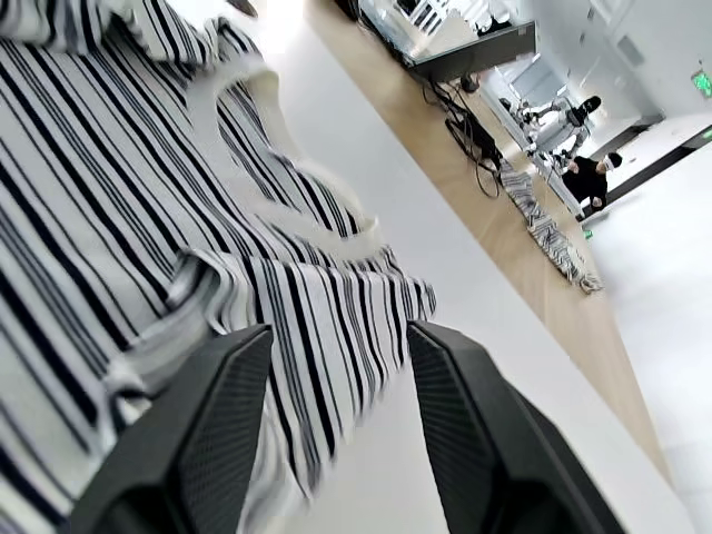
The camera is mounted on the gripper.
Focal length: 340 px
Q: Which is farther out, point [398, 284] or point [244, 394]? Format: JSON
A: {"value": "point [398, 284]"}
Q: Could you estimate how far point [26, 247] is from the camera, in cm? A rough figure will do. Format: JSON
A: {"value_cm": 10}
Q: Depth reading at point [23, 337], in cm? A rough figure will do. Format: JSON
A: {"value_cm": 9}
Q: So how far away from us is point [476, 396] in this picture, in cm? A rough figure will do. Format: JSON
A: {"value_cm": 6}
